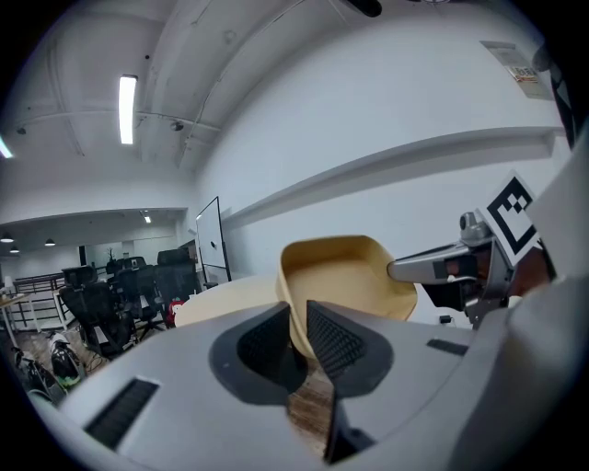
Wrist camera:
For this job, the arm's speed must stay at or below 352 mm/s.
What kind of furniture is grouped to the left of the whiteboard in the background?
Black office chairs

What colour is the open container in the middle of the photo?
The container is yellow.

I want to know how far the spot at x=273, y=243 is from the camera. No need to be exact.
148 cm

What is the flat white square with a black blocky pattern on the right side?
It is a printed visual marker, like those used for tracking.

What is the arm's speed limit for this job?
352 mm/s

